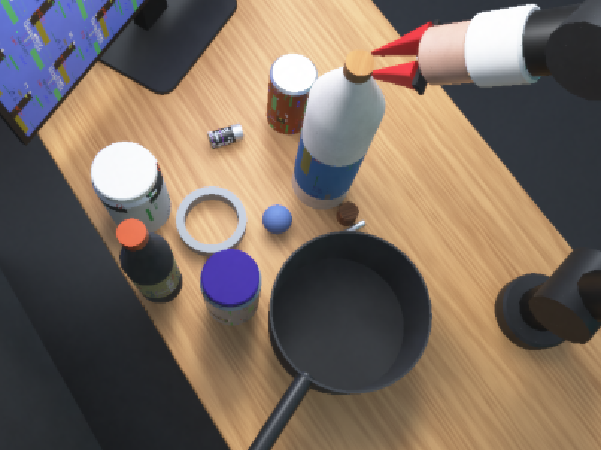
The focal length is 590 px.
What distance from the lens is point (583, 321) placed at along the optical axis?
0.67 meters

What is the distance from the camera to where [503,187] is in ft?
2.99

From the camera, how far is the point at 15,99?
0.70 meters

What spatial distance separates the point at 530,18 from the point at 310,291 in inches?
17.36

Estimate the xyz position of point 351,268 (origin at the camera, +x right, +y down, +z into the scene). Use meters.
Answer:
(0.073, 0.064, 0.842)

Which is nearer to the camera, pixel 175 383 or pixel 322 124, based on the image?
pixel 322 124

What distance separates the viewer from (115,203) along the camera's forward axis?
0.72m

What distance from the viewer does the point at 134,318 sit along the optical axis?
5.202 ft

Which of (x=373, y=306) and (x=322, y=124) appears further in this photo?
(x=373, y=306)

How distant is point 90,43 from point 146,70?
129 mm

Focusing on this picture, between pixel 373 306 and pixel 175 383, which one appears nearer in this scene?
pixel 373 306

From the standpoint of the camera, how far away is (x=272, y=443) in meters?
0.64

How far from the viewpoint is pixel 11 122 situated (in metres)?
0.72

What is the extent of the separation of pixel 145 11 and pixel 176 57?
79mm

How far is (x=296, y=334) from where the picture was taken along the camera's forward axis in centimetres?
80.5

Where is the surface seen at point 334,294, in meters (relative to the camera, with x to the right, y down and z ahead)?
(0.048, 0.099, 0.828)

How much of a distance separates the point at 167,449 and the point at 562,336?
1.10 m
